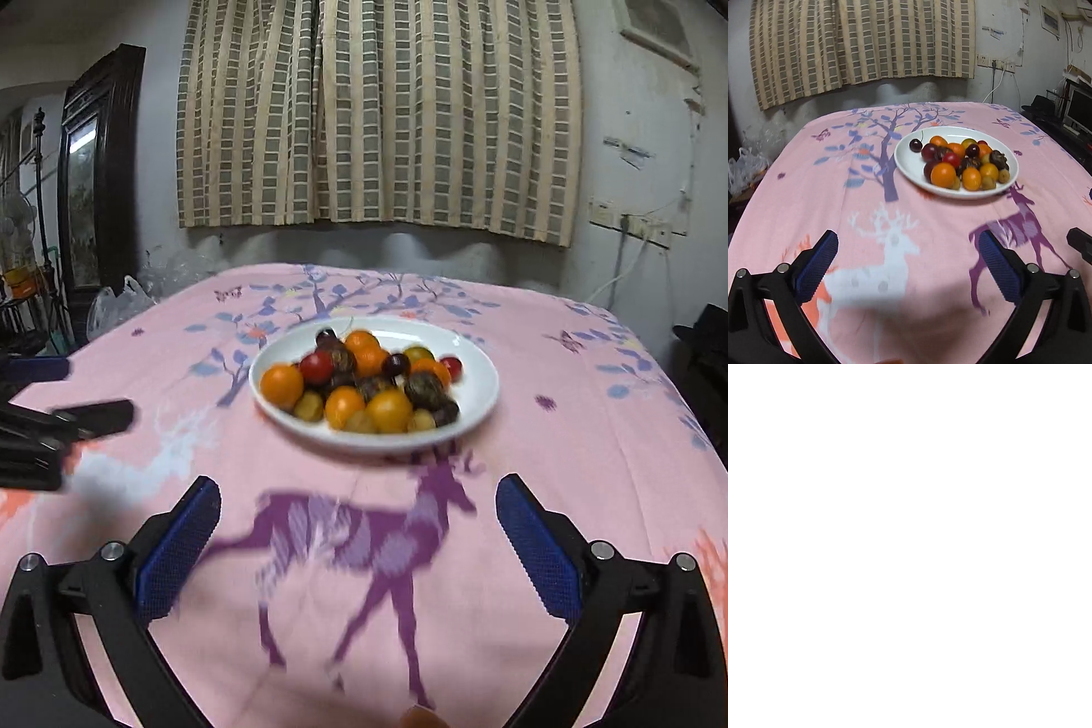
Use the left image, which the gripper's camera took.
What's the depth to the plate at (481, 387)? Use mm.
336
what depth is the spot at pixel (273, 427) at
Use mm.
305
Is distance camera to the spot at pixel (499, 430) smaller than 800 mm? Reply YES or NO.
YES.
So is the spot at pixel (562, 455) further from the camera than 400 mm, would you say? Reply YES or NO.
NO.
